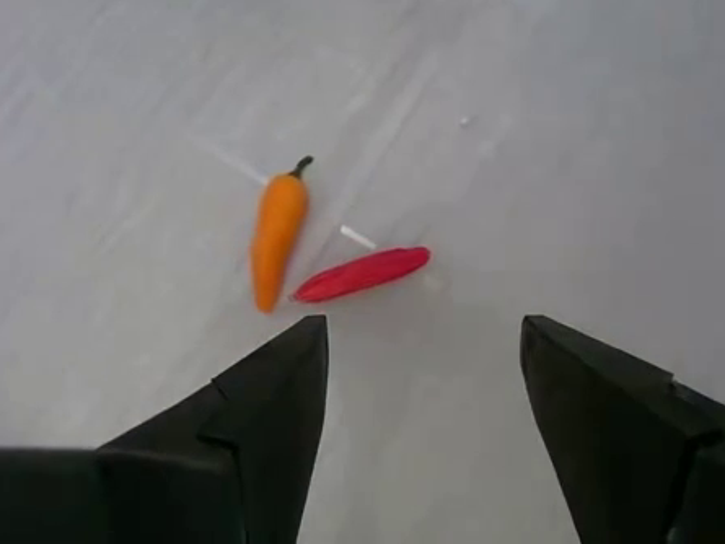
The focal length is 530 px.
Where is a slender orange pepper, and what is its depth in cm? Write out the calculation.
Position in the image: (285, 196)
Opposite edges: (254, 294), (298, 161)
Size in the image = sqrt((298 - 254)^2 + (294 - 161)^2) = 140 px
True size ≈ 5.7 cm
Depth = focal length * true size / size in the image = 530 * 5.7 / 140 = 21.6 cm
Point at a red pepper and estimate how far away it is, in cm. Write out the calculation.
Position in the image: (383, 266)
Opposite edges: (292, 294), (429, 252)
Size in the image = sqrt((429 - 292)^2 + (294 - 252)^2) = 143 px
True size ≈ 5.8 cm
Depth = focal length * true size / size in the image = 530 * 5.8 / 143 = 21.5 cm
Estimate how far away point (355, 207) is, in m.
0.22
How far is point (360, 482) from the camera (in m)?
0.21
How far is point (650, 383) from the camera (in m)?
0.07
